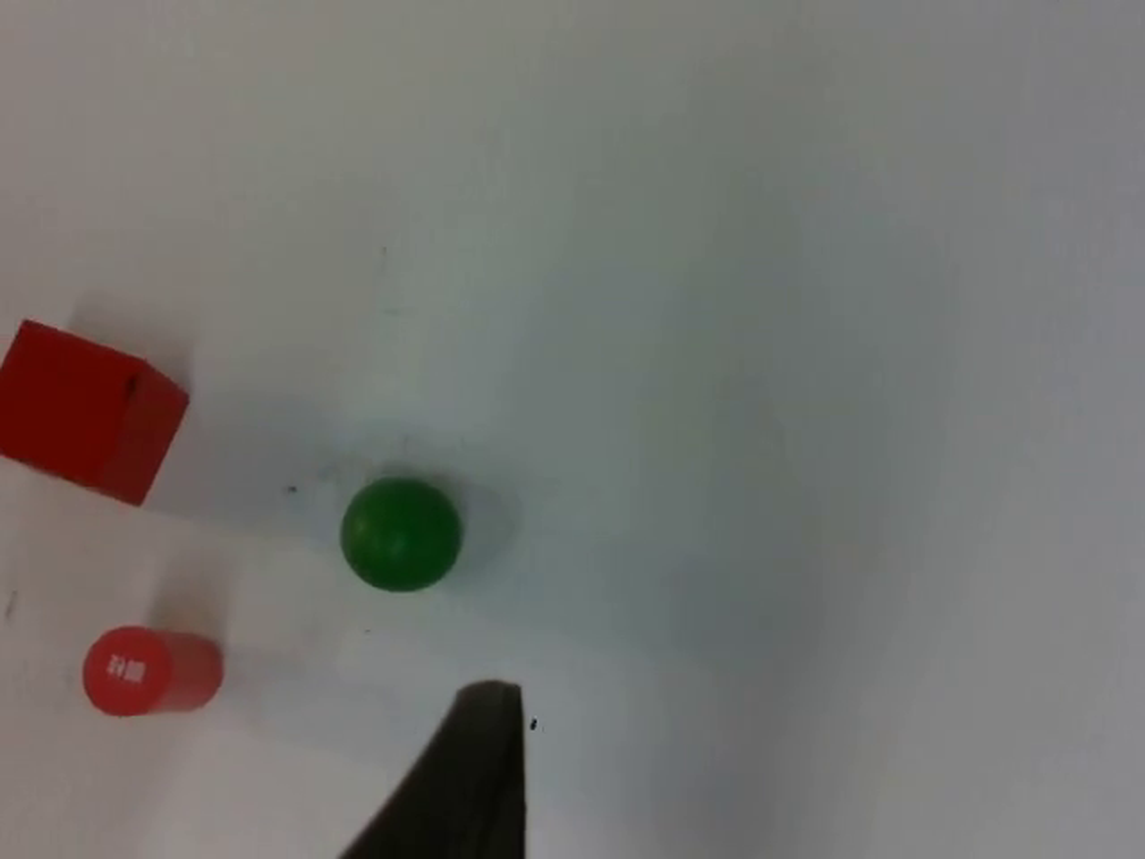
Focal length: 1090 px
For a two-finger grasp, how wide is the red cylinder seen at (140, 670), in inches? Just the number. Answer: 1.0
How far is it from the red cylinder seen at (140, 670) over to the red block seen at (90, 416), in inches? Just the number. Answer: 3.7
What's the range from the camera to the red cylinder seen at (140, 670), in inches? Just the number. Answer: 14.1
